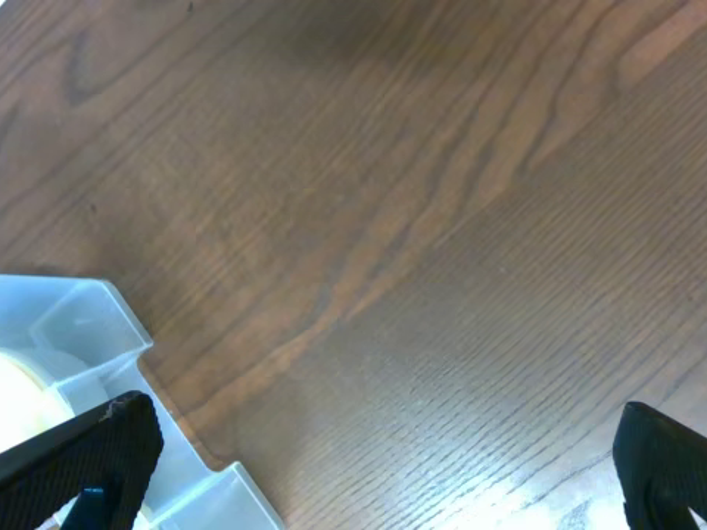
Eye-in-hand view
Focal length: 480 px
Question: How far back from the lens is the point at x=687, y=324?
Answer: Somewhere near 27.0cm.

Question: What's the z-distance of the point at x=167, y=301 from the camera?
Answer: I'd say 34.9cm.

Question: Which is further into the scene, the point at x=122, y=92 or the point at x=554, y=228?
Answer: It's the point at x=122, y=92.

Question: Could you estimate how far the point at x=18, y=155 is from the camera?
Answer: About 37.4cm.

Question: The point at x=538, y=43 and the point at x=651, y=420: which of them is farther from the lens?
Answer: I think the point at x=538, y=43.

Question: From the point at x=122, y=92, how far is the point at x=18, y=155?
Answer: approx 10.0cm

